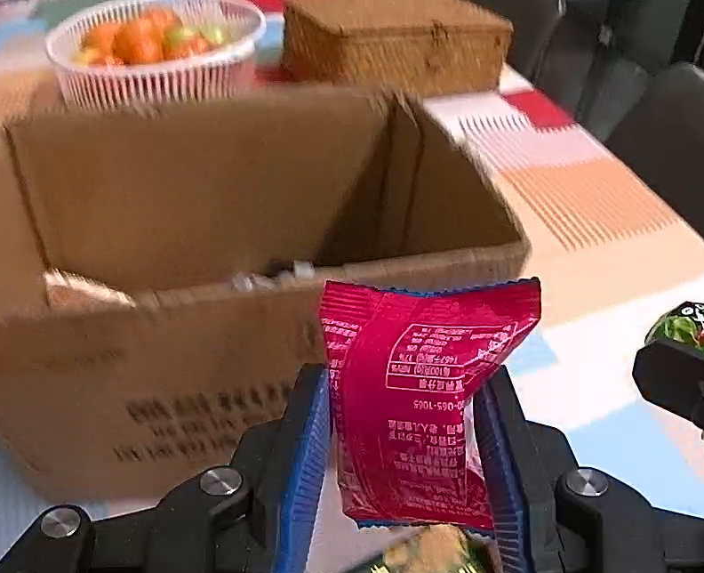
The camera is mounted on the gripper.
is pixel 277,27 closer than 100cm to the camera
Yes
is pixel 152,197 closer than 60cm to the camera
Yes
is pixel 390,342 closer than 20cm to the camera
Yes
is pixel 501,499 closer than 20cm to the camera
Yes
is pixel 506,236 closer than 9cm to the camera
No
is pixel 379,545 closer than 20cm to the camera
No
